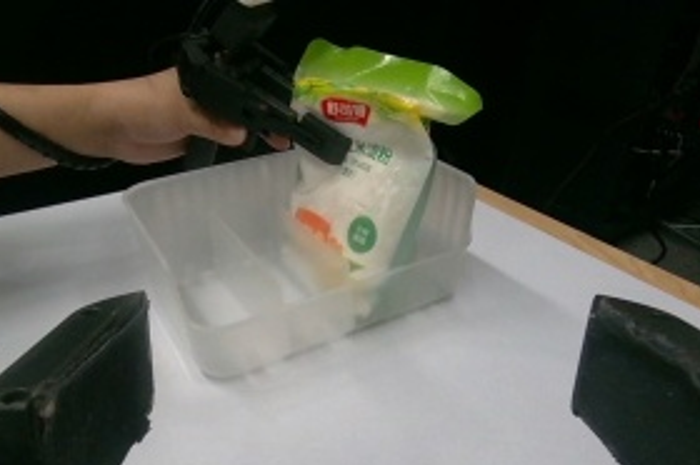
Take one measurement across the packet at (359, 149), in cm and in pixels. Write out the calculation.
Physical span ≈ 13.6 cm
Edge pixels: (318, 238), (402, 57)
Span in pixels = √((402 − 318)² + (238 − 57)²) = 200 px
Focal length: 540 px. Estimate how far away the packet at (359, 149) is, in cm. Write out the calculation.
Depth = focal length × physical span / span in pixels = 540 × 13.6 / 200 = 36.7 cm
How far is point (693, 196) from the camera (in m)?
1.871
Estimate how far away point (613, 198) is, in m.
1.570
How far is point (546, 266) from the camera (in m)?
0.468
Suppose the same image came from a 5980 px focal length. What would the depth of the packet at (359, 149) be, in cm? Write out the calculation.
Depth = focal length × physical span / span in pixels = 5980 × 13.6 / 200 = 406.6 cm
